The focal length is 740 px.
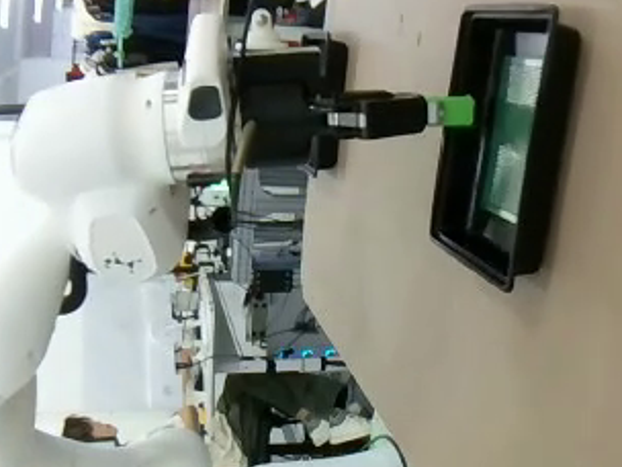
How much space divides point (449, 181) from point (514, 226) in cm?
11.9

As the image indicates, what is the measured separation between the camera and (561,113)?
0.462 metres

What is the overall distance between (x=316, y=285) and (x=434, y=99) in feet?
1.774

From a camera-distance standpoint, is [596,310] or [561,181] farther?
[561,181]

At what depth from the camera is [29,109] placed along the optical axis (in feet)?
1.782

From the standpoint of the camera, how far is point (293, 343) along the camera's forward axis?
3.369 meters

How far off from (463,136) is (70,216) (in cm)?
31.5

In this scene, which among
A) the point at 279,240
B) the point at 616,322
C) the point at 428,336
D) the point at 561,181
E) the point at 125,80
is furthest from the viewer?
the point at 279,240

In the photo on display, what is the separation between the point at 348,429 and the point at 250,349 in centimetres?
60.9

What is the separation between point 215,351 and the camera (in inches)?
109.39

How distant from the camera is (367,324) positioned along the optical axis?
83.4 cm

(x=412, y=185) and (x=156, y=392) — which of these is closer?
(x=412, y=185)

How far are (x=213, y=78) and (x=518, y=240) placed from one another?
0.233m

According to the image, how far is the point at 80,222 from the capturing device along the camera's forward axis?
0.555 metres

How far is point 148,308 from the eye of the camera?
2.921 metres

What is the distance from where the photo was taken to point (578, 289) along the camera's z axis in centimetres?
44.6

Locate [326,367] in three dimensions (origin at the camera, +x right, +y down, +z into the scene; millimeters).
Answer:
(61, 562, 3091)

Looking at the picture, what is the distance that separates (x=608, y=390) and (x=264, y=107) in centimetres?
30.7

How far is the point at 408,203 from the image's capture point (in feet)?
2.375

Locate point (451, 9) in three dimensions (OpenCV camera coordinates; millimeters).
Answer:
(120, -203, 639)

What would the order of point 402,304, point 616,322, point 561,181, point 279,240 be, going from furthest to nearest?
point 279,240 → point 402,304 → point 561,181 → point 616,322

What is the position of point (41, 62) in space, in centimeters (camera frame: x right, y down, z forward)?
(-253.4, -162.9, 656.3)

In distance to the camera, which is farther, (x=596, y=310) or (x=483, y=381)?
(x=483, y=381)
